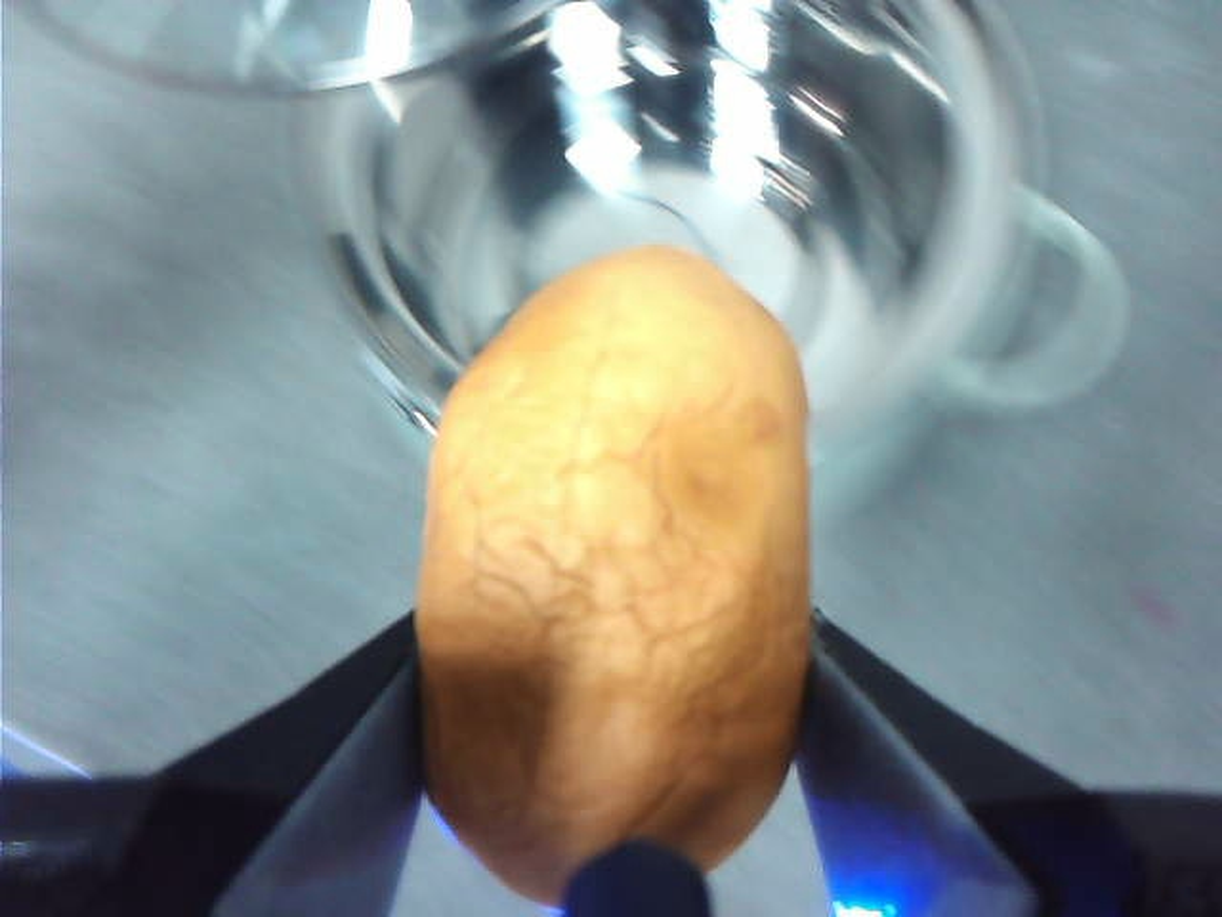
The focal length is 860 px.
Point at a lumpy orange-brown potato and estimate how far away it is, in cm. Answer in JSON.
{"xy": [613, 616], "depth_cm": 8.9}
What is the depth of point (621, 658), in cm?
8.8
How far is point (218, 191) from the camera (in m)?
0.447
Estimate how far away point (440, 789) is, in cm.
10.1
